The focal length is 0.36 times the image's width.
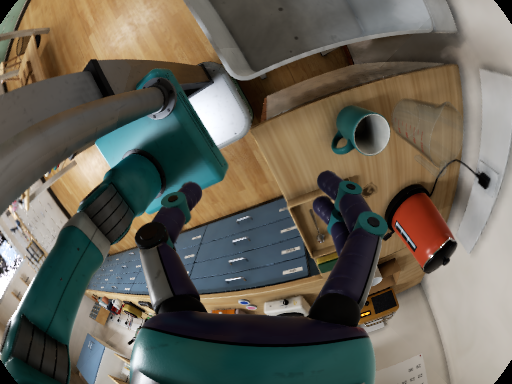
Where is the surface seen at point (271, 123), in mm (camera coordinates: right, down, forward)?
(32, -141, 360)

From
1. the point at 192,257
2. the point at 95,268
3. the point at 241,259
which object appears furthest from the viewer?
the point at 192,257

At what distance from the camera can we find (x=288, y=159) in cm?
40.3

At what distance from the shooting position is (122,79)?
25.9cm

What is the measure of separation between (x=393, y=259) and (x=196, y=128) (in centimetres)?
87.3

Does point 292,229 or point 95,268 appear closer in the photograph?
point 95,268

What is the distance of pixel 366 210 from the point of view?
0.073 m

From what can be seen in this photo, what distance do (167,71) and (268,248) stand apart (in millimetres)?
948

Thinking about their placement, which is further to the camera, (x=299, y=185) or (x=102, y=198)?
(x=299, y=185)

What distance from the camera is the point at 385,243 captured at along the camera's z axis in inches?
21.80

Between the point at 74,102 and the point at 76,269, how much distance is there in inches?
9.85

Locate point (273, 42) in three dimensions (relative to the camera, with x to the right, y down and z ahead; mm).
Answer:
(56, -481, 455)

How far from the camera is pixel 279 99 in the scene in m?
0.585

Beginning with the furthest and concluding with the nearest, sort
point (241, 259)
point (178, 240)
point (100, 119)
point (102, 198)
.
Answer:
point (178, 240) > point (241, 259) > point (102, 198) > point (100, 119)

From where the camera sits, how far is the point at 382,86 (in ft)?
0.936

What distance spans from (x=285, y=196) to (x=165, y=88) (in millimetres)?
369

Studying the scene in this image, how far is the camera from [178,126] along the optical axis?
1.111 feet

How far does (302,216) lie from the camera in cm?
48.7

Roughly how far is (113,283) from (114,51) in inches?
89.63

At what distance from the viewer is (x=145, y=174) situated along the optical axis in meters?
0.349

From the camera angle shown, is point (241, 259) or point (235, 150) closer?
point (241, 259)

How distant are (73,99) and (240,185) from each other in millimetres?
1275

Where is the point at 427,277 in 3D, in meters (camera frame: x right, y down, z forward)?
(1.071, 0.534, 0.704)
